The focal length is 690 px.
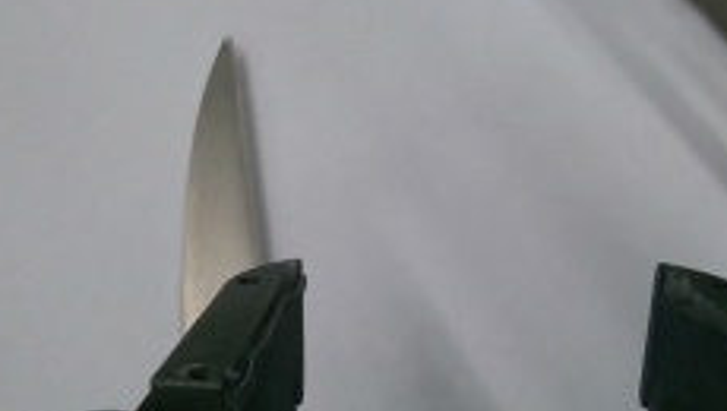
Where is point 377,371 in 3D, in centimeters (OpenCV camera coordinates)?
(0.3, 3.8, 15.6)

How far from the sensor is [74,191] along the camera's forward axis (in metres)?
0.185

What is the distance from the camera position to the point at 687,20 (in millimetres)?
198

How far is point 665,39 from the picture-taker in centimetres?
19.6

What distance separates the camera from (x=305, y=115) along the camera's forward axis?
192 millimetres

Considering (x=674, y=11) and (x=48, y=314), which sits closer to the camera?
(x=48, y=314)

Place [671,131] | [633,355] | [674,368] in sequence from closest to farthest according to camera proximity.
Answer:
[674,368] → [633,355] → [671,131]

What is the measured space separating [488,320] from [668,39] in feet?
0.332

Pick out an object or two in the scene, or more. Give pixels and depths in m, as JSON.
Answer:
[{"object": "knife", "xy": [219, 197], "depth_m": 0.180}]

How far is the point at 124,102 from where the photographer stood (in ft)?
0.650

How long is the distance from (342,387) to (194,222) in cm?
5.8

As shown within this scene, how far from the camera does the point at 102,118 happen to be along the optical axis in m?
0.196

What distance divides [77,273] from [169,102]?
54 mm

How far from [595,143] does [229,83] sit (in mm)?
102

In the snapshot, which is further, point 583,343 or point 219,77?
point 219,77

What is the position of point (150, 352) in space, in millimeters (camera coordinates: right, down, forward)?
(-50, 35, 163)

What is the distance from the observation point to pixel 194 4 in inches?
8.41

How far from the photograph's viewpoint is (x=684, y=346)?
86 millimetres
